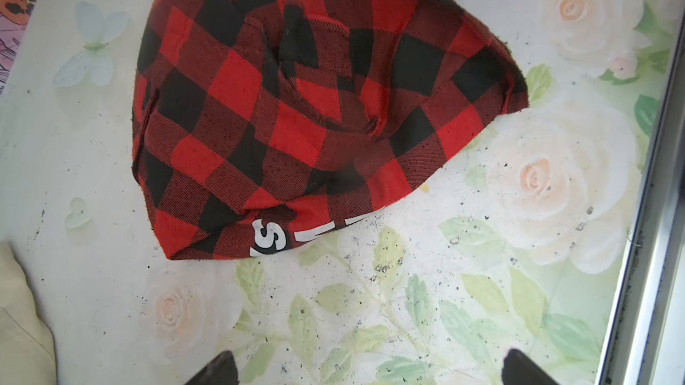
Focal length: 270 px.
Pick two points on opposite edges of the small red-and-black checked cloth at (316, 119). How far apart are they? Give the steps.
Actual size ≈ 34.9 cm
Edges: (133, 119), (492, 119)
Size in pixels = 492 - 133 = 359 px
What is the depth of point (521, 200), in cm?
23.9
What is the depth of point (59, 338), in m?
0.291
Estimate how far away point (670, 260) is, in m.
0.219
